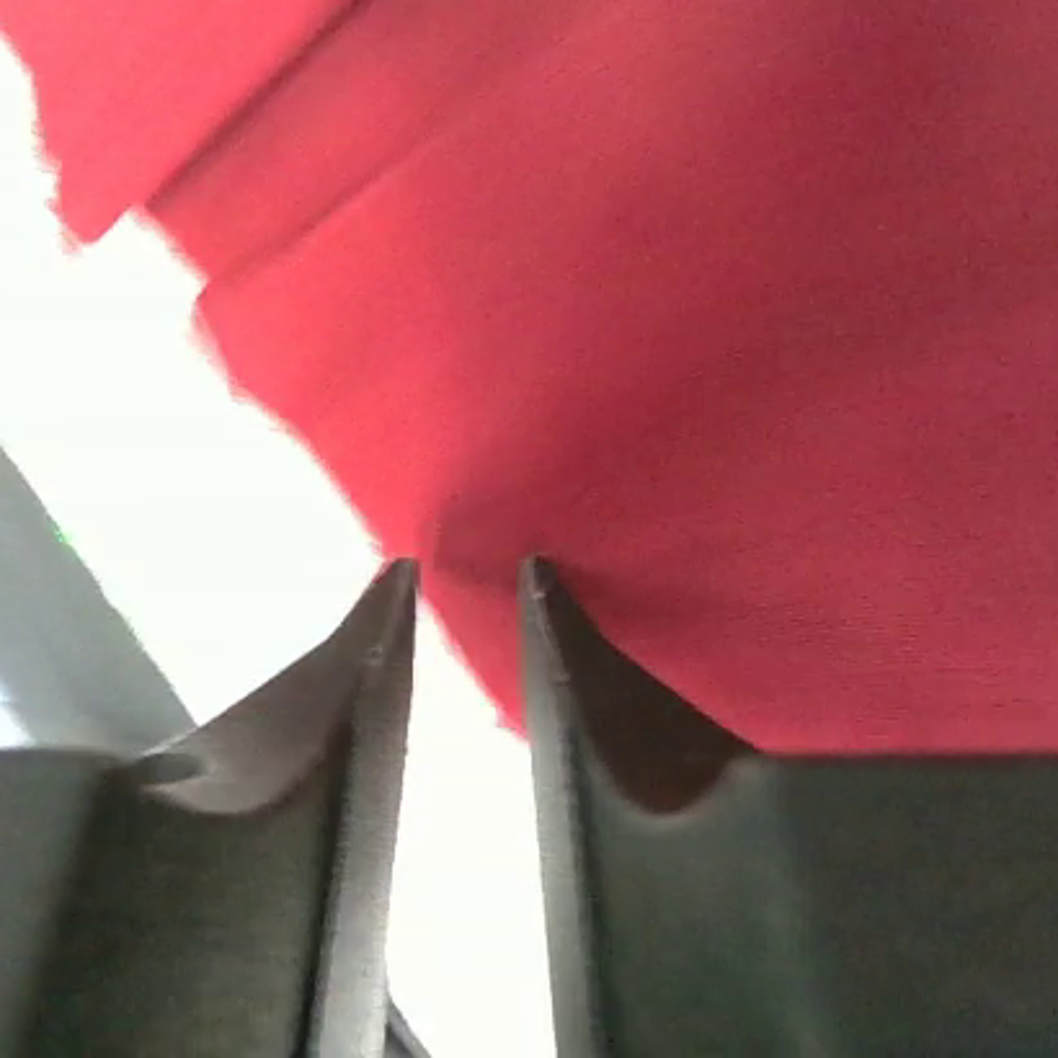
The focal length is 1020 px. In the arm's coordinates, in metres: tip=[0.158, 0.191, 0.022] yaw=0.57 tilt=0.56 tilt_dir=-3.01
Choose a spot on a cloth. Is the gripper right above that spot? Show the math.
Cloth: pixel (765, 220)
Spot straight below the gripper: (466, 580)
Offset right in the image ~ 0.033 m
Offset up in the image ~ 0.062 m
Image right, in the arm's axes = (cos(yaw), sin(yaw)) = (cos(0.57), sin(0.57)) = (0.842, 0.540)
Image up, in the arm's axes = (-sin(yaw), cos(yaw)) = (-0.540, 0.842)
Move = offset right * image right + offset up * image up = 0.033 * (0.842, 0.540) + 0.062 * (-0.540, 0.842) = (-0.006, 0.070) m
New position = tip + move = (0.158, 0.191) + (-0.006, 0.070) = (0.152, 0.261) m
Distance to move = sqrt((-0.006)**2 + 0.070**2) = 0.070 m
Lined up (within 0.02 m)? 0.070 >= 0.02, so no
